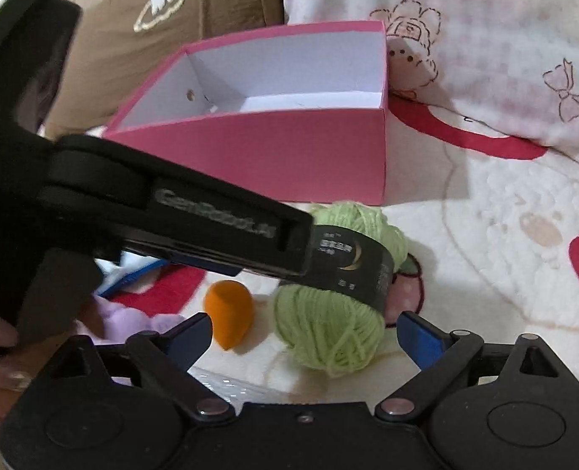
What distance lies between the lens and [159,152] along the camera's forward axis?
285mm

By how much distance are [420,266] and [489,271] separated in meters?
0.060

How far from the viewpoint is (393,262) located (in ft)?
0.670

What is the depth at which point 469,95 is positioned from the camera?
309 millimetres

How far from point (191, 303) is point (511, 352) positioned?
250 mm

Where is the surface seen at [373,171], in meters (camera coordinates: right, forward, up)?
(0.068, 0.247, 0.052)

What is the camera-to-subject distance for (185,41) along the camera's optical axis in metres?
0.403

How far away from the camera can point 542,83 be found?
23.2cm

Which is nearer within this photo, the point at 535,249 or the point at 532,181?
the point at 535,249

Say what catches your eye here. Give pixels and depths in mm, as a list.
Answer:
- small orange sponge (228, 318): 222 mm

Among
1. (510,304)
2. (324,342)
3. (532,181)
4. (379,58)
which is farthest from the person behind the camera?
(379,58)

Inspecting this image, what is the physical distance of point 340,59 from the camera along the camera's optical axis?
354mm

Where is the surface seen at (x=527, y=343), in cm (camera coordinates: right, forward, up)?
(7.3, 7.2, -3.3)

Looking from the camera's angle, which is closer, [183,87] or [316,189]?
[316,189]

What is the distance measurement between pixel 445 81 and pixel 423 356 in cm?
34.5

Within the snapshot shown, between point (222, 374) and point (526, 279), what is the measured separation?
25.6cm

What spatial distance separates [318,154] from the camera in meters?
0.245

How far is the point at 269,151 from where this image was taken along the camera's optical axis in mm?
255
